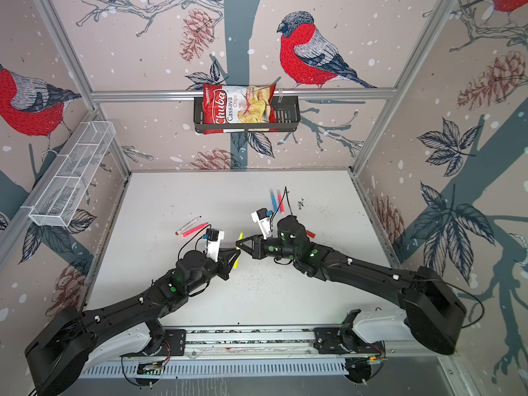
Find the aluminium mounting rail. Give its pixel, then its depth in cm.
(203, 343), 75.7 cm
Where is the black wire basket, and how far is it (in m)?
(287, 109), 0.961 m
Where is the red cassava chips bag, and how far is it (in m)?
(223, 103), 0.891 m
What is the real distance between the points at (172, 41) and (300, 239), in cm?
78.2
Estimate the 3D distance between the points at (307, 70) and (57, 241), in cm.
107.4
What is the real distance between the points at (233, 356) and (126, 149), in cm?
98.5
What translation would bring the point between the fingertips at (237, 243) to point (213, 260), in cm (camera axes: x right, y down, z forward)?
-7.2, 3.5, -7.9
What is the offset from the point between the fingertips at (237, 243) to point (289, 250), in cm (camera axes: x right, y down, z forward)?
13.5, -0.9, -13.4
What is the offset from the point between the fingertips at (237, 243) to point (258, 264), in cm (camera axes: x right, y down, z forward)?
8.5, 11.2, 13.2
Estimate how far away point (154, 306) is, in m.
0.556
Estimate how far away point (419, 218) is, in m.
0.842
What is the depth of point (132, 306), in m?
0.526
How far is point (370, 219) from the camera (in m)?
1.063
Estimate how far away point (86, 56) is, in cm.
85.0
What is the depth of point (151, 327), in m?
0.648
